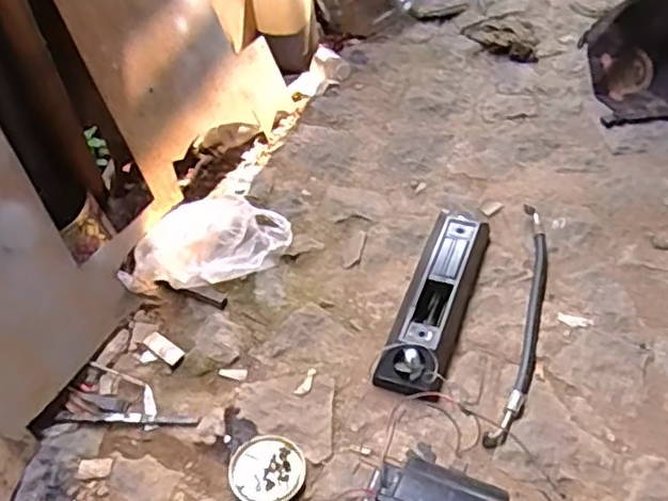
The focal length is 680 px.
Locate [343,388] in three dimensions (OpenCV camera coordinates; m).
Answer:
(0.014, 0.216, 1.059)

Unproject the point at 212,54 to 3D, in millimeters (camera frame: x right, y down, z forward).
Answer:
(-251, -406, 1403)

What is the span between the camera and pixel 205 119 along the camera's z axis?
55.00 inches

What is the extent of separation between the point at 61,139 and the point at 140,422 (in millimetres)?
549

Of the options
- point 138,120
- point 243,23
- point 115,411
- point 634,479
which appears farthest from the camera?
point 243,23

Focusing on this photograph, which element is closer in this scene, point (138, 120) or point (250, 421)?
point (250, 421)

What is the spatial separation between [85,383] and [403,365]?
1.667 ft

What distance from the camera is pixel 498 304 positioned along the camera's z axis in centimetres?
117.6

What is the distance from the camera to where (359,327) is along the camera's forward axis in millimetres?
1149

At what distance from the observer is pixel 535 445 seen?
38.02 inches

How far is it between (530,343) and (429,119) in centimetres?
64.7

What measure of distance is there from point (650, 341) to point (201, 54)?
99.7 centimetres

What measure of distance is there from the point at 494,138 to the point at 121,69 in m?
0.783

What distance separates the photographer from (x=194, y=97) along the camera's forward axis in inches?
53.66

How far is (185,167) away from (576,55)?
100.4 centimetres

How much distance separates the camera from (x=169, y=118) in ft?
4.249

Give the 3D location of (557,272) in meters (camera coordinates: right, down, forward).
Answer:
(0.402, 0.039, 1.217)

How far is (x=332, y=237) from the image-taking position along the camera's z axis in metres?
1.302

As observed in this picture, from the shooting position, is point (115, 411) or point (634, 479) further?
point (115, 411)

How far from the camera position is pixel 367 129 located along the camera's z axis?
1.544 meters

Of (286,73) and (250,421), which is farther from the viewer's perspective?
(286,73)

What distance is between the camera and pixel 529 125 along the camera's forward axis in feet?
4.948

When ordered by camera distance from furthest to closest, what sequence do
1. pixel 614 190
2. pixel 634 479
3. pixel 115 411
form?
1. pixel 614 190
2. pixel 115 411
3. pixel 634 479
